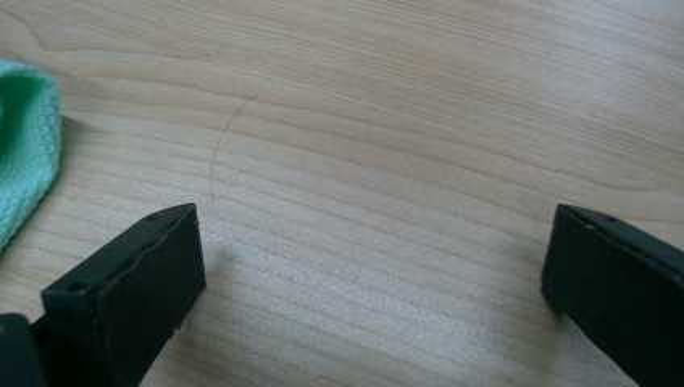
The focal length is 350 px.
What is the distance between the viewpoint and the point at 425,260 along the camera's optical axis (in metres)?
0.097

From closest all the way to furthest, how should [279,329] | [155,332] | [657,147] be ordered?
[155,332] → [279,329] → [657,147]

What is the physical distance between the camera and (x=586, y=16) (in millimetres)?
143

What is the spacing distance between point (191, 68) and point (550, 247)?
13.0 centimetres

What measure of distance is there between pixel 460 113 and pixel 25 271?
0.458 feet

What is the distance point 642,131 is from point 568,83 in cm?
2.9

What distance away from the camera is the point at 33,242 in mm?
100

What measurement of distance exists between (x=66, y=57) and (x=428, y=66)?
13.8 centimetres

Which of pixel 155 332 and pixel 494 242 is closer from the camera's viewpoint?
pixel 155 332

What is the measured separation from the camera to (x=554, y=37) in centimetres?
13.7

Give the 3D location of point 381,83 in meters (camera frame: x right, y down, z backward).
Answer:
(0.015, -0.040, -0.127)

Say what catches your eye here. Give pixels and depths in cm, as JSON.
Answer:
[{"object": "thin curved hair", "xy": [216, 147], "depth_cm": 11.5}, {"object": "green knit", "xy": [25, 149], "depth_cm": 10.9}]

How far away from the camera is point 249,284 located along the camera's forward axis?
0.310ft

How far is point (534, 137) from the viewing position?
0.116 m

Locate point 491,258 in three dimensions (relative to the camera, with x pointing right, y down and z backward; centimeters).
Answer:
(4.2, 1.8, -9.7)

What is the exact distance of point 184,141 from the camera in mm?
116

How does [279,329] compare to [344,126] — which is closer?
[279,329]

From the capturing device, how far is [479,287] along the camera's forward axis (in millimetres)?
94
